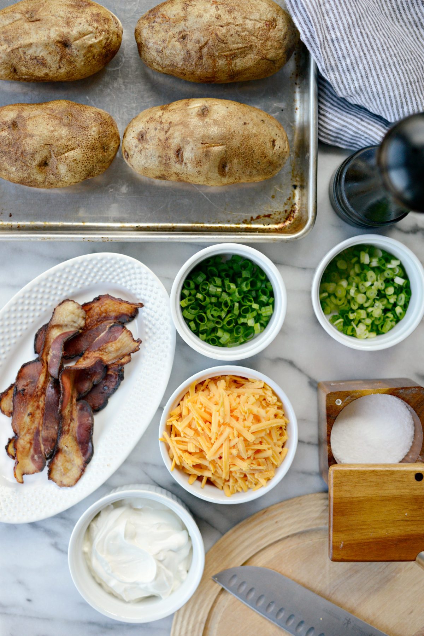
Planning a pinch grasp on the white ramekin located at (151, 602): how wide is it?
106 millimetres.

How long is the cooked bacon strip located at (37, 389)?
151 millimetres.

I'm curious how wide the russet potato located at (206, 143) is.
64 millimetres.

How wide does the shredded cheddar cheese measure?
94 millimetres.

